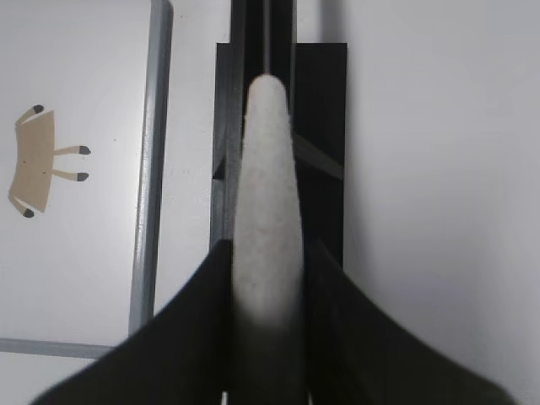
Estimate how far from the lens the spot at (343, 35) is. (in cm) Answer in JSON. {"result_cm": 24.7}
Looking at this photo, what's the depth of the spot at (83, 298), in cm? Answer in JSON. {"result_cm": 24.3}
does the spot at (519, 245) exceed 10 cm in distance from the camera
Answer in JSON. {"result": true}
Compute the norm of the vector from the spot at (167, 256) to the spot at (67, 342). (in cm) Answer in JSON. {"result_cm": 7.5}
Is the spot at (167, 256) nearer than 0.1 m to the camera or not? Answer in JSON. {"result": false}
